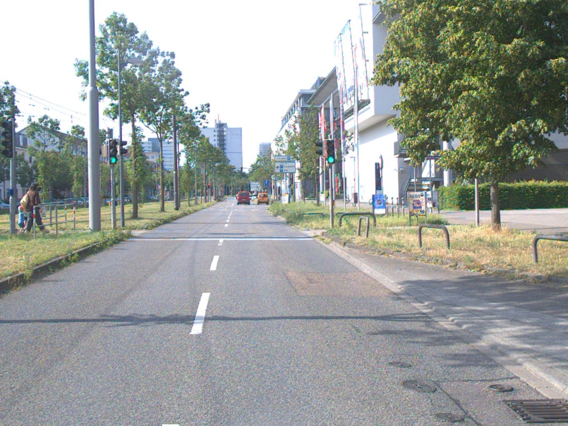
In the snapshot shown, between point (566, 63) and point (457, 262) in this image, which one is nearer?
point (566, 63)

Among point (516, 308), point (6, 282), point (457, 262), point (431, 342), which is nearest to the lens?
point (431, 342)

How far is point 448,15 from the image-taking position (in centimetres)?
1314

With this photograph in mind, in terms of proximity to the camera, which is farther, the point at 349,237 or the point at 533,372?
the point at 349,237

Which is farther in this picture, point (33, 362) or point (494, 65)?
point (494, 65)

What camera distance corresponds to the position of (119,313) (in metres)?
9.03

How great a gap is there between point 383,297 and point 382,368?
160 inches

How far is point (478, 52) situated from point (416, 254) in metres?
4.39

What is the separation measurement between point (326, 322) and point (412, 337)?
125 centimetres

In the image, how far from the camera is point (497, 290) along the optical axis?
10596 millimetres

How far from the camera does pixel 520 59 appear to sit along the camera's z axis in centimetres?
1267

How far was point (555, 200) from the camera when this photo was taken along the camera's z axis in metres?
43.9

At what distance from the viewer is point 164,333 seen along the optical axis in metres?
7.92

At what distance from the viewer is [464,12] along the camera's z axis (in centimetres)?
1277

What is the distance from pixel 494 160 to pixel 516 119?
1.48 metres

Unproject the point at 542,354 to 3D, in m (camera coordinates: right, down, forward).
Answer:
(2.38, 1.24, 6.65)

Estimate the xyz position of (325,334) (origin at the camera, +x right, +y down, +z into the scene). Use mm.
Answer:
(452, 1256, 7851)

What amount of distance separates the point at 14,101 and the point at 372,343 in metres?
46.0

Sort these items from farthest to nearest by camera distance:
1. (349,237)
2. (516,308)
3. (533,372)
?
(349,237) > (516,308) > (533,372)

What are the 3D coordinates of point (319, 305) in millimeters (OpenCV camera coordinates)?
(481, 1189, 9743)

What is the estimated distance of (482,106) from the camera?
524 inches

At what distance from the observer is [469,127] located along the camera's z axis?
1423 cm

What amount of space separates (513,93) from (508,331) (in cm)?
705
